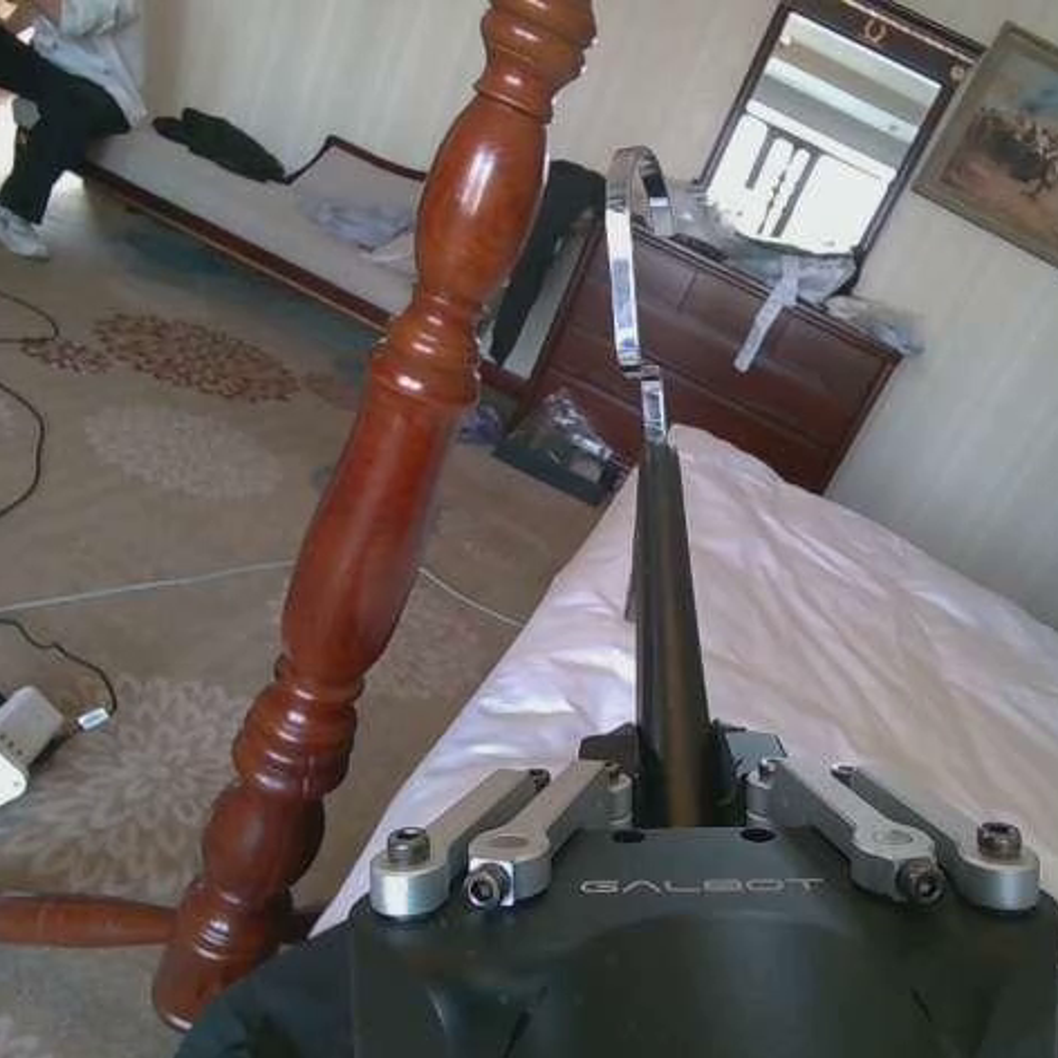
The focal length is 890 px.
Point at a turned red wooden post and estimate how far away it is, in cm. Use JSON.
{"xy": [357, 565], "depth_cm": 71.3}
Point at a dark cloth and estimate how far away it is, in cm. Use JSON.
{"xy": [202, 133], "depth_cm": 345.4}
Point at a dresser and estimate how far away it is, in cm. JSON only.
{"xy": [794, 413], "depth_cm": 318.6}
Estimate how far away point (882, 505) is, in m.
3.732
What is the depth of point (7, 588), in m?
1.469
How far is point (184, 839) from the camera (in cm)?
119.8
